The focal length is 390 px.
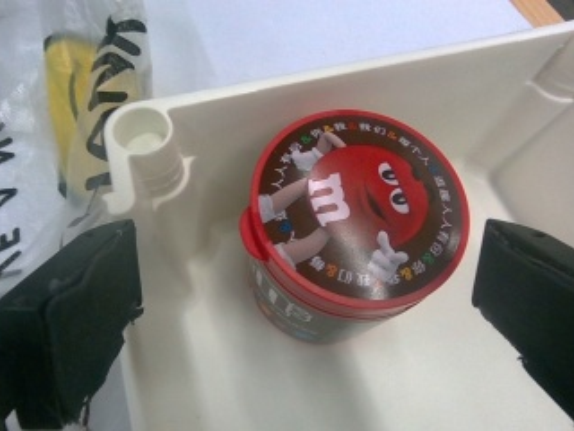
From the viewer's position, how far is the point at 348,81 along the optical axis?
0.427ft

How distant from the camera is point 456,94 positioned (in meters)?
0.16

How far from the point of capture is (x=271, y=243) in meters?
0.10

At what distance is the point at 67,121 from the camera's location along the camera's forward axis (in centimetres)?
18.4

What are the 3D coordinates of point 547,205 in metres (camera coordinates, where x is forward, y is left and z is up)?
(0.190, -0.125, 0.005)

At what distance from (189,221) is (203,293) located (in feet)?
0.12

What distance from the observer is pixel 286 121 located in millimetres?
136

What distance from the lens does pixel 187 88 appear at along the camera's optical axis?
218 mm

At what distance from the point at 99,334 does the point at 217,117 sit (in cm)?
7.8

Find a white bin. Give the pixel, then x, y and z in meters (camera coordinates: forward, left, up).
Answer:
(540, 169), at (0.189, -0.121, 0.022)

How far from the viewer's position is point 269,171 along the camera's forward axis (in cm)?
11.3

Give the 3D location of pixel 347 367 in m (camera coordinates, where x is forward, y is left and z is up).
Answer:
(0.163, -0.025, -0.063)

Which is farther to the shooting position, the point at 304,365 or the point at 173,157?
the point at 304,365

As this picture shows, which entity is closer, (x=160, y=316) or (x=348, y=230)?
(x=348, y=230)

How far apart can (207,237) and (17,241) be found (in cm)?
8.5

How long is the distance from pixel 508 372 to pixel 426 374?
37 mm

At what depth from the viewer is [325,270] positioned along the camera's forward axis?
10.2 centimetres

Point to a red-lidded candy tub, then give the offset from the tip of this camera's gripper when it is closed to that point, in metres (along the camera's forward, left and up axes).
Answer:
(356,223), offset (-0.006, -0.014, 0.006)

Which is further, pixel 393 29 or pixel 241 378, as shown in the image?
pixel 393 29
